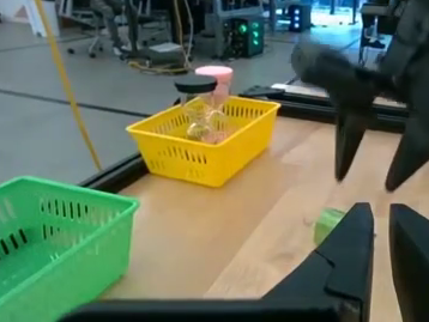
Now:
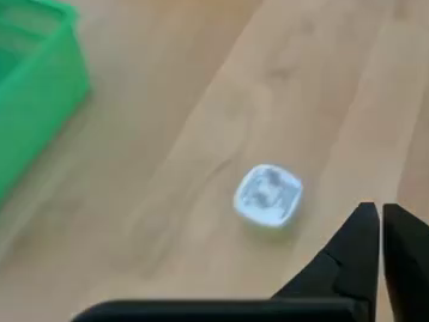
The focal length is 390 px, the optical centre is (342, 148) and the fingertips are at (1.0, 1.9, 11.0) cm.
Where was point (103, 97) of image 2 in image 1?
[138, 278]
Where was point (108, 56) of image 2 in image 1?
[145, 250]
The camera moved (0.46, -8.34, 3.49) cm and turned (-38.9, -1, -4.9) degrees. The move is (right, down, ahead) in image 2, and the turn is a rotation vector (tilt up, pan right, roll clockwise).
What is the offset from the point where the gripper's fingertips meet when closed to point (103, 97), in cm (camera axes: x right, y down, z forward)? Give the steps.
Same point in image 1: (138, 278)
Lens distortion: small
Corrected for the turn = (138, 278) rotated by (38.9, 1, 4.9) degrees = (143, -16)
Disparity in y = -16 − 97 = -113 px
Pixels from centre = -16 − 148 = -164 px
Depth = (focal length × move down − pixels from centre × move ahead) ÷ disparity = (390 × (-8.34) − (-164) × 3.49) ÷ (-113) = (-3252.6 − (-572.36)) ÷ (-113) = -2680.24 ÷ (-113) = 23.7 cm
Right of the camera ≈ -14.7 cm
Down from the camera ≈ -3.2 cm
From the fingertips = (right, down, depth) − fingertips = (-14.7, -3.2, 23.7) − (1.0, 1.9, 11.0) = (-15.7, -5.1, 12.7) cm
Would closing now pinch that exact spot? no
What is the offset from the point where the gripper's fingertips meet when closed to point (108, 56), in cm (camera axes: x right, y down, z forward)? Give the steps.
Same point in image 1: (145, 250)
Lens distortion: small
Corrected for the turn = (145, 250) rotated by (38.9, 1, 4.9) degrees = (143, -46)
Disparity in y = -46 − 56 = -102 px
Pixels from centre = -46 − 148 = -194 px
Depth = (focal length × move down − pixels from centre × move ahead) ÷ disparity = (390 × (-8.34) − (-194) × 3.49) ÷ (-102) = (-3252.6 − (-677.06)) ÷ (-102) = -2575.54 ÷ (-102) = 25.3 cm
Right of the camera ≈ -15.4 cm
Down from the camera ≈ -6.0 cm
From the fingertips = (right, down, depth) − fingertips = (-15.4, -6.0, 25.3) − (1.0, 1.9, 11.0) = (-16.4, -7.9, 14.3) cm
Would closing now pinch that exact spot? no
